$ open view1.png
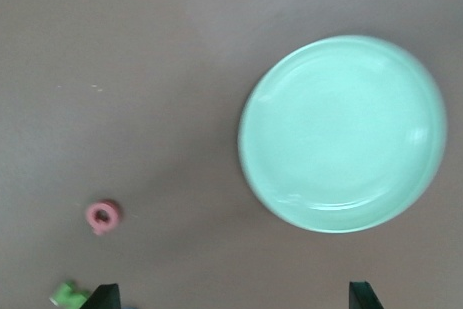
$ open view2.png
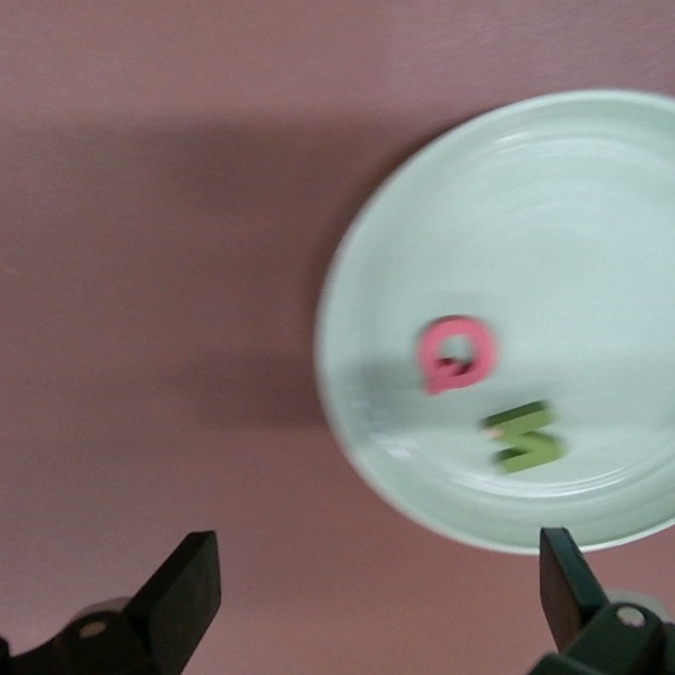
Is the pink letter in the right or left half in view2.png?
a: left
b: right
b: right
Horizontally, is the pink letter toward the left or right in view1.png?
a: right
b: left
b: left
